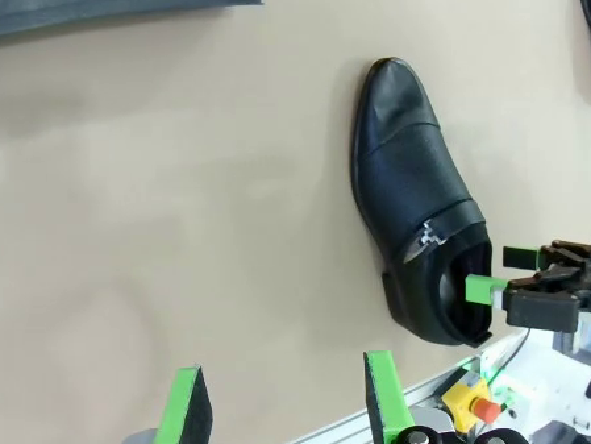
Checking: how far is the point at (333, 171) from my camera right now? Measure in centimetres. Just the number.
43.2
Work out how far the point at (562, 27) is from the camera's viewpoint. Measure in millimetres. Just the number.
585
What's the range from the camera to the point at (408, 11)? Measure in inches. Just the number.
17.6
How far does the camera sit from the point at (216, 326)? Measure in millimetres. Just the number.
398
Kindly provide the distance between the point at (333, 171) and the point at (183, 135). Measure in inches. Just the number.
5.6
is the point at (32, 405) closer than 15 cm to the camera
No.
